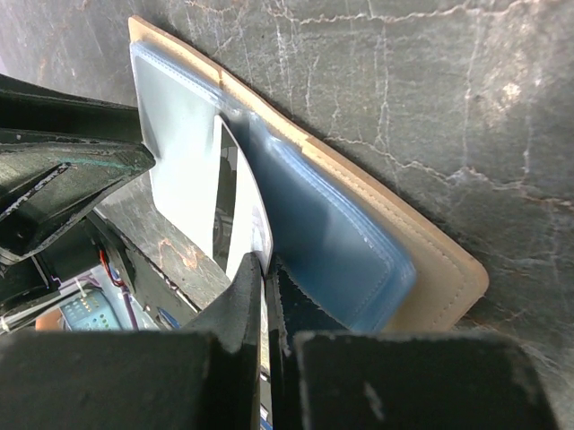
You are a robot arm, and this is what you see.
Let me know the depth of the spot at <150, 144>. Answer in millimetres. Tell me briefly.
Along the camera's viewing axis, the spot at <150, 144> is 184 millimetres out.
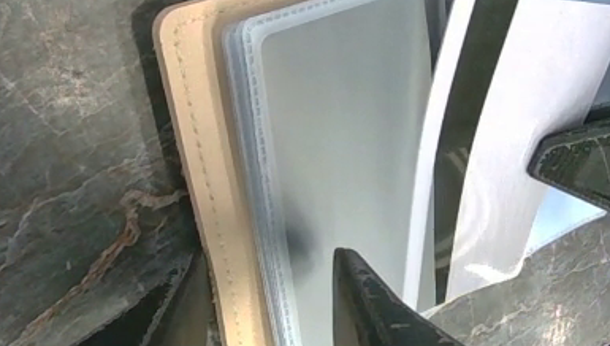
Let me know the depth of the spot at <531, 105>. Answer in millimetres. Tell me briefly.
Along the camera's viewing axis, the spot at <531, 105> is 187 millimetres out.
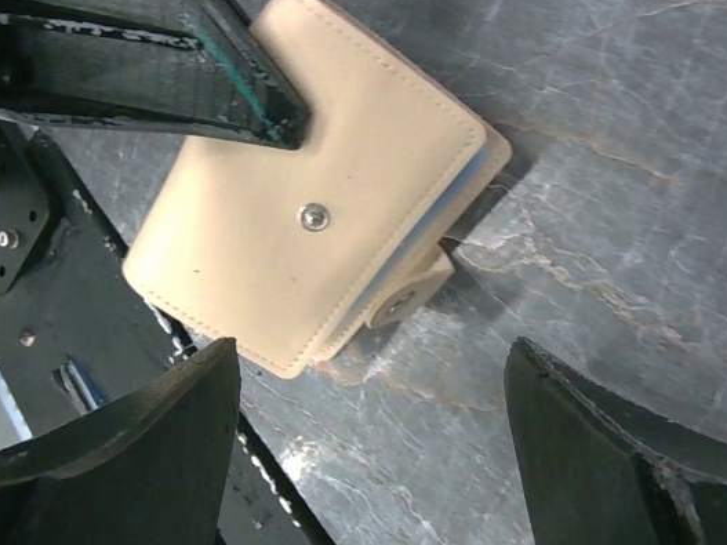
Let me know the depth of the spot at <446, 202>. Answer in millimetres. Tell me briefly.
Along the camera's viewing axis, the spot at <446, 202> is 180 millimetres out.
